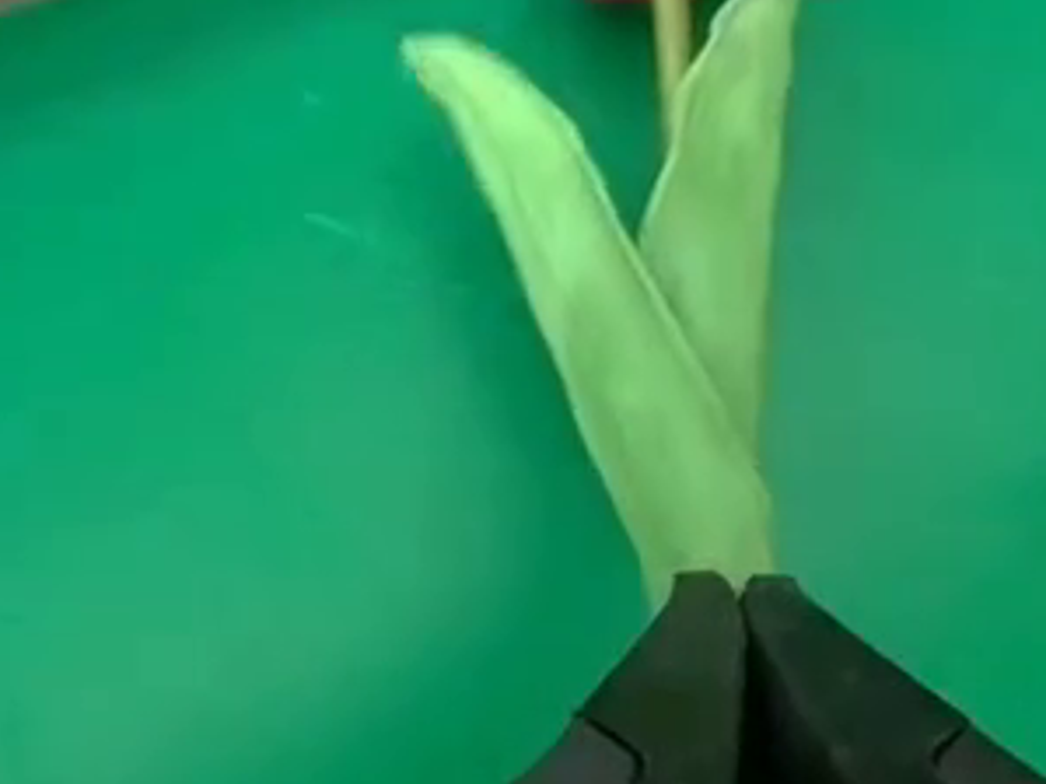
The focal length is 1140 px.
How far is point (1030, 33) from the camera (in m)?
0.19
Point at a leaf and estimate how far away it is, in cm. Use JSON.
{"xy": [673, 456], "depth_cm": 12.9}
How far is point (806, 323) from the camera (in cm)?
17.4
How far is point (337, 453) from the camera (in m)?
0.16
